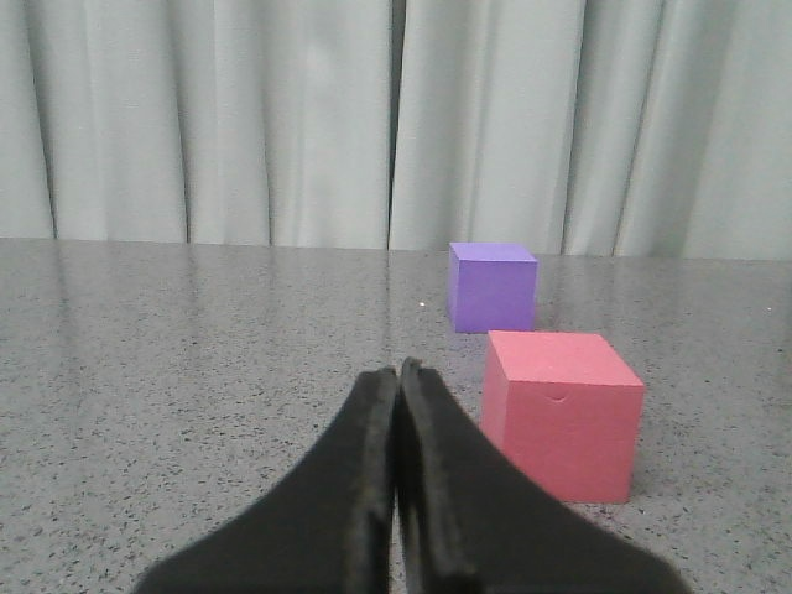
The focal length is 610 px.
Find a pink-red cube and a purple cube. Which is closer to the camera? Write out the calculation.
Pink-red cube: at (562, 412), depth ≈ 26.7 cm
Purple cube: at (493, 285), depth ≈ 46.7 cm
Compare the depths: 26.7 < 46.7
Closer to the camera: pink-red cube
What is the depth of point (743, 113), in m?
0.708
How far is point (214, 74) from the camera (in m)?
0.691
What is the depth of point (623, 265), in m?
0.697
